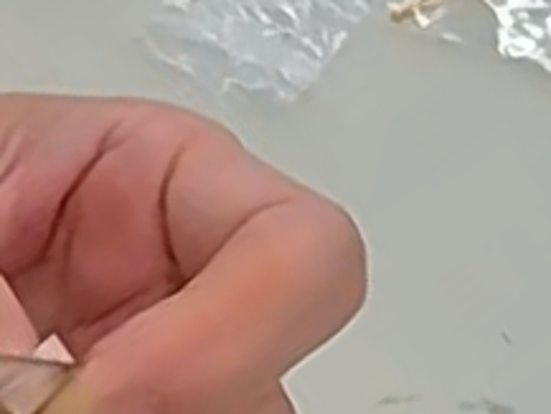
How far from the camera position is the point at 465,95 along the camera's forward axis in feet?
1.15

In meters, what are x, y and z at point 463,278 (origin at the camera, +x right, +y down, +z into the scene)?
(0.043, 0.016, 0.328)

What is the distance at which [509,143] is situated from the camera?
0.34 m

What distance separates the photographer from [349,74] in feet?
1.16

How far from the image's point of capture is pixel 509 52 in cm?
35.7

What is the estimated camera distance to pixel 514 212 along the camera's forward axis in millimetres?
336

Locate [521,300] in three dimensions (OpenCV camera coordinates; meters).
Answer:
(0.056, 0.021, 0.325)

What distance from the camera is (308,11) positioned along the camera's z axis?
36.3cm

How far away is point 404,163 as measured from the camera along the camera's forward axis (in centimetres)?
34.0

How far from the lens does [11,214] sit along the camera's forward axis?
0.691 feet

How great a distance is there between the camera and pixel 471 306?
12.78 inches
